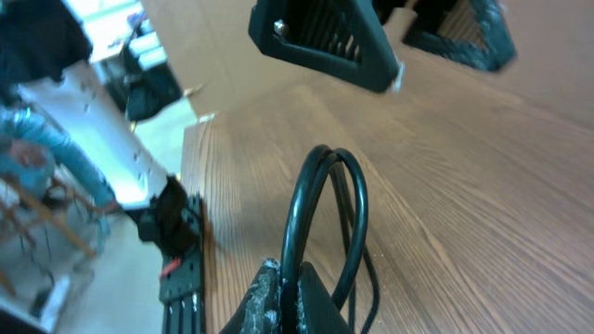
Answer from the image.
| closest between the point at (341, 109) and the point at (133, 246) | point at (341, 109) |
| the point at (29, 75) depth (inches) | 12 |
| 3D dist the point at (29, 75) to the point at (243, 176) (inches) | 17 |
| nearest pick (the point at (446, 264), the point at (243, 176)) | point at (446, 264) |
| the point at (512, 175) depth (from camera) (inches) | 20 |
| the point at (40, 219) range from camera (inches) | 75 |
